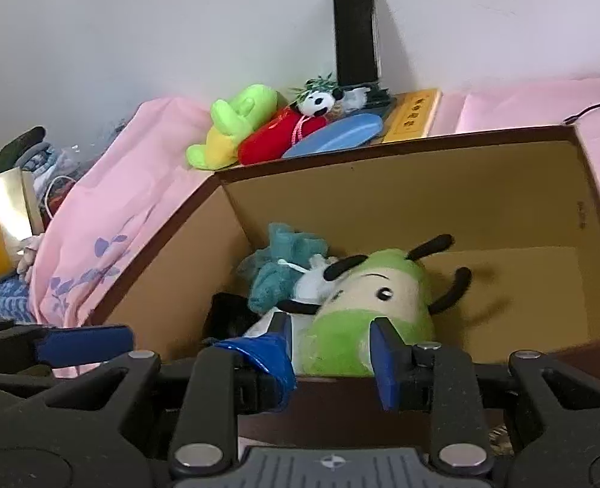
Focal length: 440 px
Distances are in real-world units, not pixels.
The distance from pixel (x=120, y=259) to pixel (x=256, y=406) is 56.4 cm.
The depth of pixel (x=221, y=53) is 77.3 cm.
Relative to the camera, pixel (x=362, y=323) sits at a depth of 24.3 cm.
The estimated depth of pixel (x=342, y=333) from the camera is 24.4 cm.
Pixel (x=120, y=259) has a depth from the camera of 60.5 cm.
